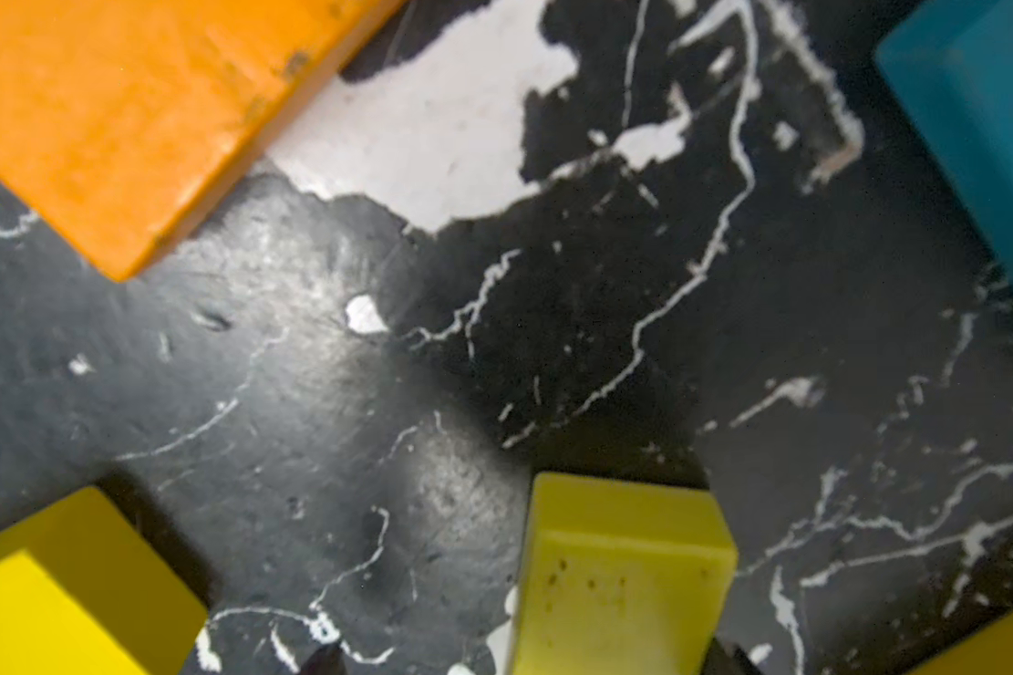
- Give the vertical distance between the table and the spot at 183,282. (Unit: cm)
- 0.0 cm
